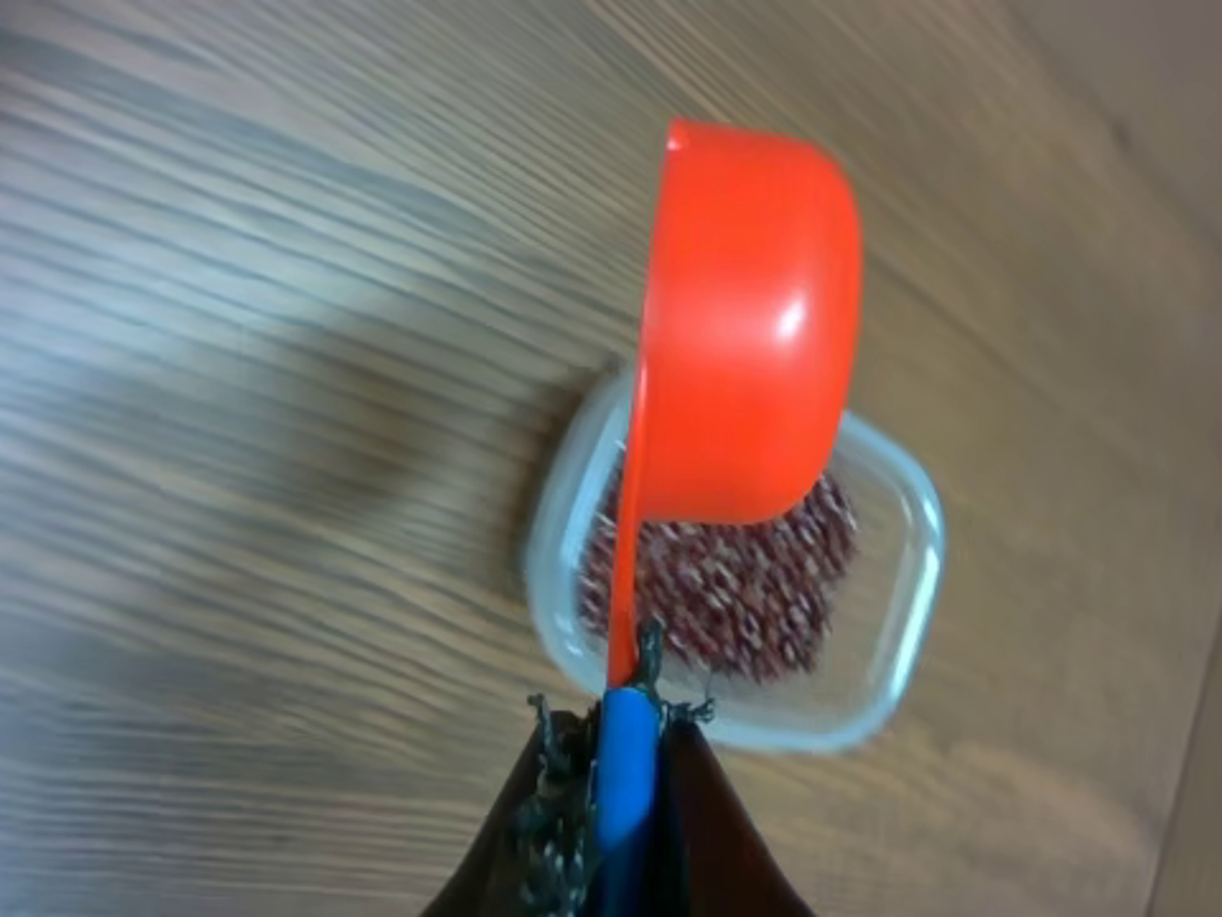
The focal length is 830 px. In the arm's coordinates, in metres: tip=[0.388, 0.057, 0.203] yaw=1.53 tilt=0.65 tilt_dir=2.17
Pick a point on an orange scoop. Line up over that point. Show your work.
Orange scoop: at (747, 340)
Going straight down, the gripper lands at: (312, 526)
Gap right in the image ≈ 0.018 m
Gap up in the image ≈ 0.049 m
Image right, in the arm's axes = (cos(yaw), sin(yaw)) = (cos(1.53), sin(1.53)) = (0.041, 0.999)
Image up, in the arm's axes = (-sin(yaw), cos(yaw)) = (-0.999, 0.041)
Move = gap right × image right + gap up × image up = 0.018 × (0.041, 0.999) + 0.049 × (-0.999, 0.041) = (-0.048, 0.020) m
New position = tip + move = (0.388, 0.057) + (-0.048, 0.020) = (0.340, 0.077) m
Length of the move = √((-0.048)² + 0.020²) = 0.052 m
Lined up to begin with (within 0.02 m)? 0.052 ≥ 0.02, so no
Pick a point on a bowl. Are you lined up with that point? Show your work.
Bowl: at (815, 711)
Going straight down, the gripper lands at: (312, 526)
Gap right in the image ≈ 0.164 m
Gap up in the image ≈ -0.072 m
Image right, in the arm's axes = (cos(yaw), sin(yaw)) = (cos(1.53), sin(1.53)) = (0.041, 0.999)
Image up, in the arm's axes = (-sin(yaw), cos(yaw)) = (-0.999, 0.041)
Move = gap right × image right + gap up × image up = 0.164 × (0.041, 0.999) + (-0.072) × (-0.999, 0.041) = (0.079, 0.161) m
New position = tip + move = (0.388, 0.057) + (0.079, 0.161) = (0.467, 0.218) m
Length of the move = √(0.079² + 0.161²) = 0.179 m
Lined up (within 0.02 m)? 0.179 ≥ 0.02, so no
